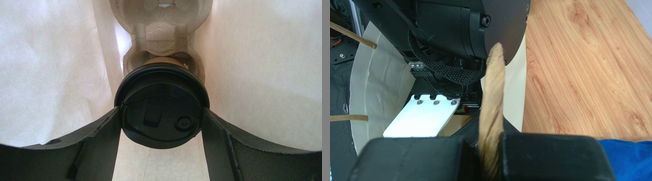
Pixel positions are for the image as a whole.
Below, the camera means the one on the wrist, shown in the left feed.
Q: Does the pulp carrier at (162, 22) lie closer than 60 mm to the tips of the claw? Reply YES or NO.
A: NO
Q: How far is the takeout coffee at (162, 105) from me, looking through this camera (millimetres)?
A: Roughly 132 mm from the viewpoint.
